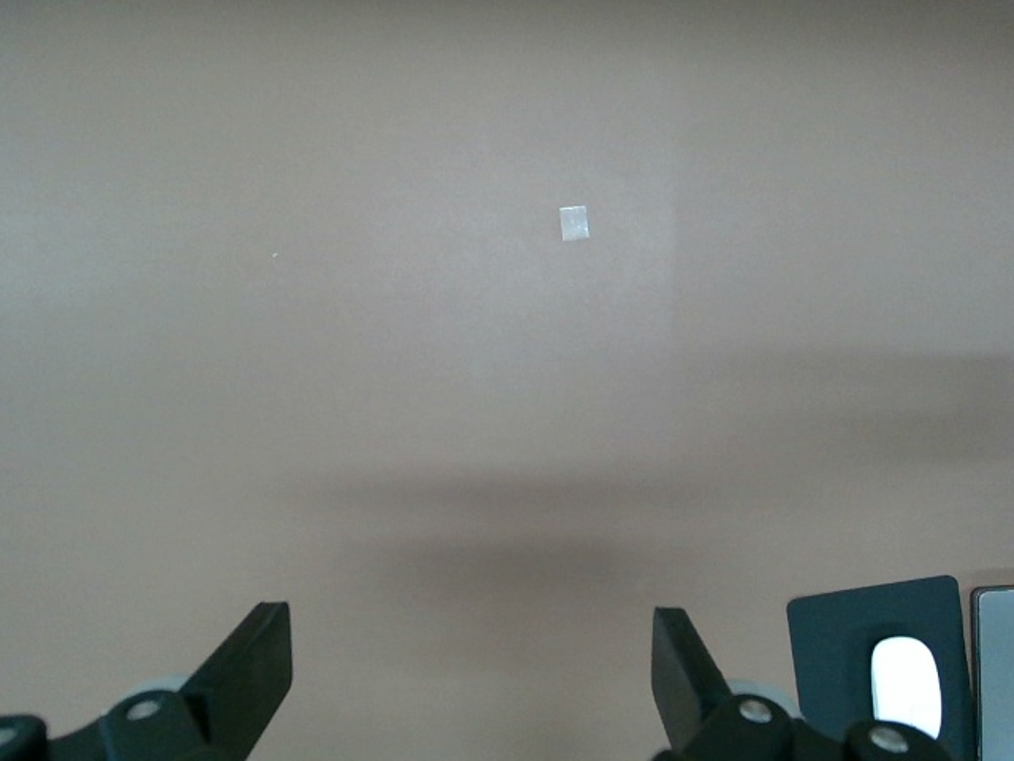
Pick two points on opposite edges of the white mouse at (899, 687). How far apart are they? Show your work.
Actual span ≈ 6.0 cm
Edge pixels: (872, 690), (938, 685)
Apparent span = √((938 − 872)² + (690 − 685)²) = 66 px
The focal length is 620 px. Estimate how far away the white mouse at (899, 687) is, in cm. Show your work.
Depth = focal length × actual span / apparent span = 620 × 6.0 / 66 = 56.4 cm
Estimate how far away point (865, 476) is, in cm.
57.0
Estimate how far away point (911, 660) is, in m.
0.57
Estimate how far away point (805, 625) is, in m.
0.58
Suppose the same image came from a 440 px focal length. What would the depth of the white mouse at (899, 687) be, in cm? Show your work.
Depth = focal length × actual span / apparent span = 440 × 6.0 / 66 = 40.0 cm
